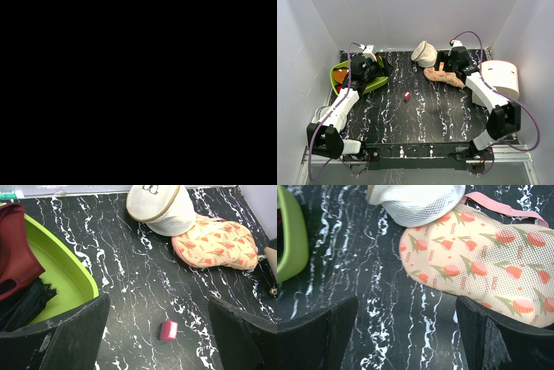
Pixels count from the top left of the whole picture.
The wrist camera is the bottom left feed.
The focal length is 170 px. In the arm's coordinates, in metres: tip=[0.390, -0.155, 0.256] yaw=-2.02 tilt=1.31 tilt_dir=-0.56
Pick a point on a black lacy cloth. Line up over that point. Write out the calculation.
Black lacy cloth: at (27, 300)
Going straight down, the gripper lands at: (117, 330)
Gap right in the picture ≈ -0.151 m
Gap up in the picture ≈ 0.028 m
Picture right, in the arm's axes = (cos(yaw), sin(yaw)) = (cos(-2.02), sin(-2.02)) = (-0.434, -0.901)
Picture up, in the arm's axes = (-sin(yaw), cos(yaw)) = (0.901, -0.434)
Move = gap right × picture right + gap up × picture up = -0.151 × (-0.434, -0.901) + 0.028 × (0.901, -0.434) = (0.091, 0.124) m
Goal = tip + move = (0.390, -0.155) + (0.091, 0.124) = (0.481, -0.031) m
Length of the move = √(0.091² + 0.124²) = 0.154 m
Already lined up (within 0.02 m)? 0.154 ≥ 0.02, so no
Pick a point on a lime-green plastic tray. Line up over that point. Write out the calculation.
Lime-green plastic tray: at (73, 273)
Going straight down, the gripper lands at: (117, 330)
Gap right in the picture ≈ -0.103 m
Gap up in the picture ≈ 0.099 m
Picture right, in the arm's axes = (cos(yaw), sin(yaw)) = (cos(-2.02), sin(-2.02)) = (-0.434, -0.901)
Picture up, in the arm's axes = (-sin(yaw), cos(yaw)) = (0.901, -0.434)
Move = gap right × picture right + gap up × picture up = -0.103 × (-0.434, -0.901) + 0.099 × (0.901, -0.434) = (0.134, 0.050) m
Goal = tip + move = (0.390, -0.155) + (0.134, 0.050) = (0.524, -0.105) m
Length of the move = √(0.134² + 0.050²) = 0.143 m
Already lined up (within 0.02 m)? 0.143 ≥ 0.02, so no
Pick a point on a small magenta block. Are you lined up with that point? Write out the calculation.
Small magenta block: at (168, 330)
Going straight down, the gripper lands at: (117, 330)
Gap right in the picture ≈ 0.097 m
Gap up in the picture ≈ -0.002 m
Picture right, in the arm's axes = (cos(yaw), sin(yaw)) = (cos(-2.02), sin(-2.02)) = (-0.434, -0.901)
Picture up, in the arm's axes = (-sin(yaw), cos(yaw)) = (0.901, -0.434)
Move = gap right × picture right + gap up × picture up = 0.097 × (-0.434, -0.901) + (-0.002) × (0.901, -0.434) = (-0.044, -0.087) m
Goal = tip + move = (0.390, -0.155) + (-0.044, -0.087) = (0.346, -0.242) m
Length of the move = √((-0.044)² + (-0.087)²) = 0.097 m
Lined up (within 0.02 m)? 0.097 ≥ 0.02, so no
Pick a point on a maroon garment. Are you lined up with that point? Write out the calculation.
Maroon garment: at (15, 250)
Going straight down, the gripper lands at: (117, 330)
Gap right in the picture ≈ -0.172 m
Gap up in the picture ≈ 0.089 m
Picture right, in the arm's axes = (cos(yaw), sin(yaw)) = (cos(-2.02), sin(-2.02)) = (-0.434, -0.901)
Picture up, in the arm's axes = (-sin(yaw), cos(yaw)) = (0.901, -0.434)
Move = gap right × picture right + gap up × picture up = -0.172 × (-0.434, -0.901) + 0.089 × (0.901, -0.434) = (0.155, 0.116) m
Goal = tip + move = (0.390, -0.155) + (0.155, 0.116) = (0.545, -0.039) m
Length of the move = √(0.155² + 0.116²) = 0.194 m
Lined up (within 0.02 m)? 0.194 ≥ 0.02, so no
